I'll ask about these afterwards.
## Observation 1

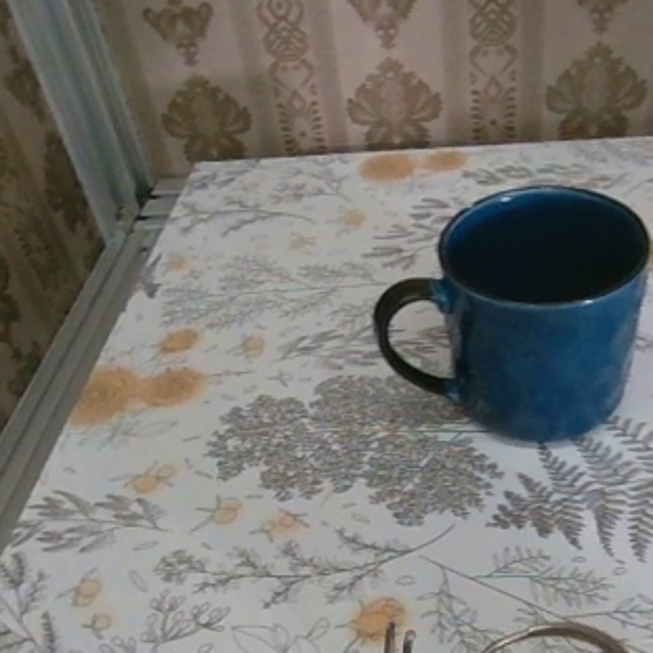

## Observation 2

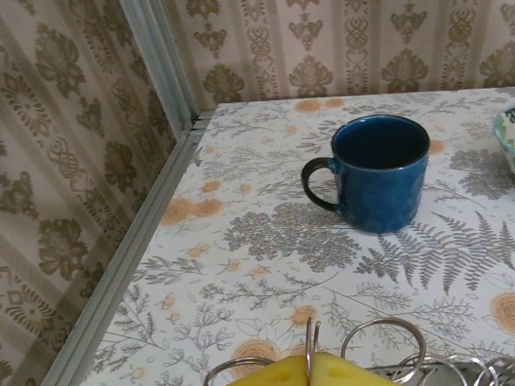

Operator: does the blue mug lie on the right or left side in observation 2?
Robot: Right.
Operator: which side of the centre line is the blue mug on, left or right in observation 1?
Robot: Right.
